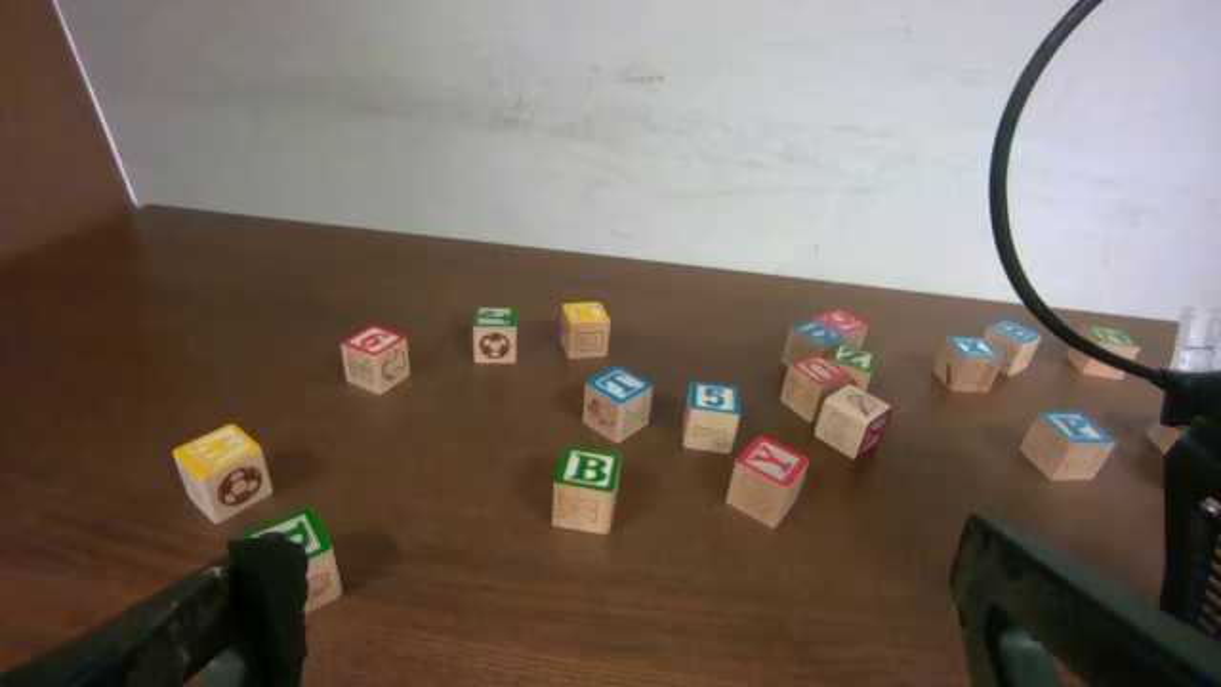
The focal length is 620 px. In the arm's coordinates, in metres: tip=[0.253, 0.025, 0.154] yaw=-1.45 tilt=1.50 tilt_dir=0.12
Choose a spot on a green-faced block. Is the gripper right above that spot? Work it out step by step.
Green-faced block: at (592, 464)
Where the gripper would land: below the picture
Gap right in the picture ≈ 0.001 m
Gap up in the picture ≈ 0.178 m
Picture right, in the arm's axes = (cos(yaw), sin(yaw)) = (cos(-1.45), sin(-1.45)) = (0.121, -0.993)
Picture up, in the arm's axes = (-sin(yaw), cos(yaw)) = (0.993, 0.121)
Move = gap right × picture right + gap up × picture up = 0.001 × (0.121, -0.993) + 0.178 × (0.993, 0.121) = (0.177, 0.021) m
Goal = tip + move = (0.253, 0.025) + (0.177, 0.021) = (0.430, 0.046) m
Length of the move = √(0.177² + 0.021²) = 0.178 m
Lined up (within 0.02 m)? 0.178 ≥ 0.02, so no
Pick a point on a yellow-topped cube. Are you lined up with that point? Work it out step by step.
Yellow-topped cube: at (586, 317)
Where the gripper would land: below the picture
Gap right in the picture ≈ -0.008 m
Gap up in the picture ≈ 0.333 m
Picture right, in the arm's axes = (cos(yaw), sin(yaw)) = (cos(-1.45), sin(-1.45)) = (0.121, -0.993)
Picture up, in the arm's axes = (-sin(yaw), cos(yaw)) = (0.993, 0.121)
Move = gap right × picture right + gap up × picture up = -0.008 × (0.121, -0.993) + 0.333 × (0.993, 0.121) = (0.330, 0.048) m
Goal = tip + move = (0.253, 0.025) + (0.330, 0.048) = (0.583, 0.073) m
Length of the move = √(0.330² + 0.048²) = 0.333 m
Lined up (within 0.02 m)? 0.333 ≥ 0.02, so no
